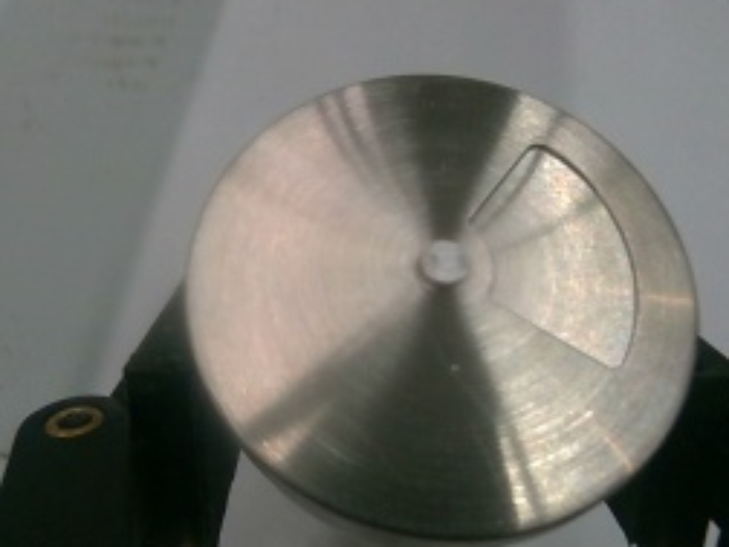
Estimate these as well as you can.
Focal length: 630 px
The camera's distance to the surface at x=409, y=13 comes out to twenty-six centimetres.
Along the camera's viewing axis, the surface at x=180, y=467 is eight centimetres out.
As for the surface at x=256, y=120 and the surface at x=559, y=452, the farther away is the surface at x=256, y=120.
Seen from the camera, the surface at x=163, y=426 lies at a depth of seven centimetres.
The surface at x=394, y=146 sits eight centimetres from the camera.
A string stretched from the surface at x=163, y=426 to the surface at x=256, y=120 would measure nineteen centimetres.
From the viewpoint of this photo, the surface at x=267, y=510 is nineteen centimetres away.
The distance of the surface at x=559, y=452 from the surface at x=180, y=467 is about four centimetres.
